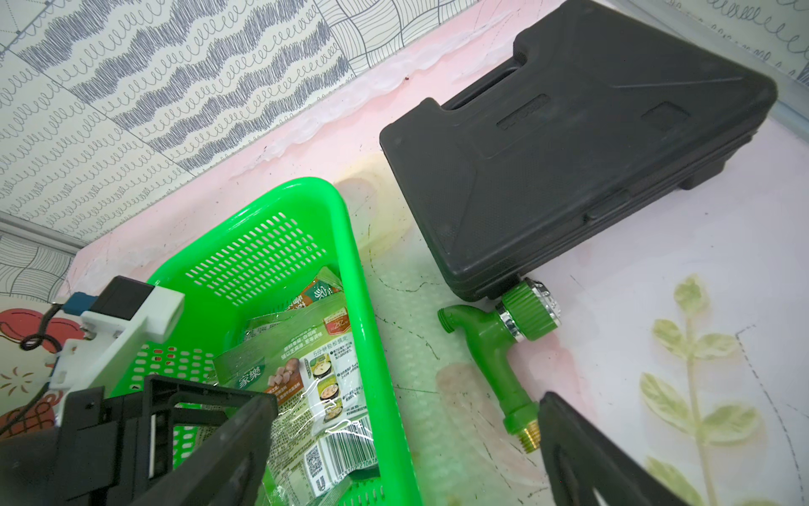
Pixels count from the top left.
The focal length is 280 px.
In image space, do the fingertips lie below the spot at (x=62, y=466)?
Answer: no
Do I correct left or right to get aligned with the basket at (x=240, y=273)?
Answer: left
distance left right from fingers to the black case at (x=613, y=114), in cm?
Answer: right: 14.9cm
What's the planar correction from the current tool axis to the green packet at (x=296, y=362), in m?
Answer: left: 0.093m; down: 0.108m
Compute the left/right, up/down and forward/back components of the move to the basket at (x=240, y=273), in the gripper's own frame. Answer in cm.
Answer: left: 17.9cm; down: 7.5cm; forward: 20.4cm
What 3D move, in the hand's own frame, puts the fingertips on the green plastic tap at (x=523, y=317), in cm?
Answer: right: 8.5cm; down: 4.1cm; forward: 9.5cm
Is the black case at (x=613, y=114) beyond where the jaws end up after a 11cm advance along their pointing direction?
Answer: yes
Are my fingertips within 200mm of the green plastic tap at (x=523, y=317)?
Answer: yes
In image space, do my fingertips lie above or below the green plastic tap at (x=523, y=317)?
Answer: below
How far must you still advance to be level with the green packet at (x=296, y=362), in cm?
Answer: 11.7cm
